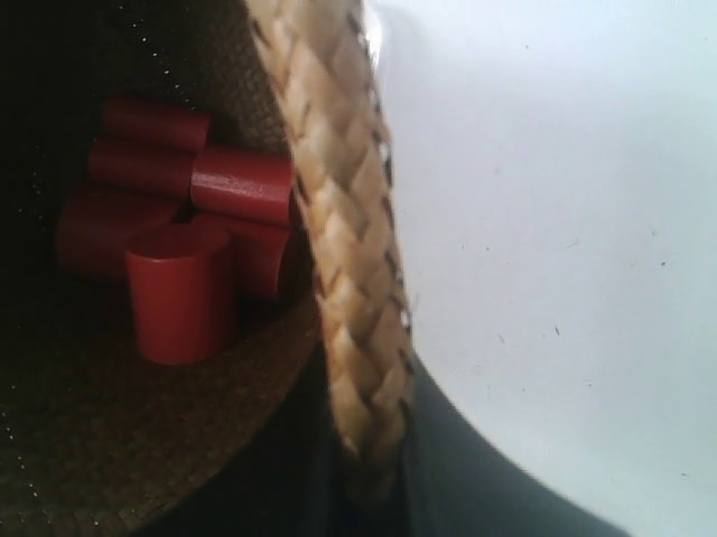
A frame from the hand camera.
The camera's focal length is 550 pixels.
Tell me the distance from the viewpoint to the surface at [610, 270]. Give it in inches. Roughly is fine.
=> Roughly 13 inches from the viewpoint.
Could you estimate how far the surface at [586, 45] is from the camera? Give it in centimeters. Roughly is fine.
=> It's 35 centimeters away.
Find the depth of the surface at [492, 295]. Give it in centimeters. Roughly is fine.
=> Depth: 33 centimeters.
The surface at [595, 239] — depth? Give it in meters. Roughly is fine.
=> It's about 0.34 meters away.
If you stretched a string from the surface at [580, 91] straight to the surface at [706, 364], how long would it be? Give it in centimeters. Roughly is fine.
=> Close to 18 centimeters.
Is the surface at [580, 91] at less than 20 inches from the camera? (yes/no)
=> yes
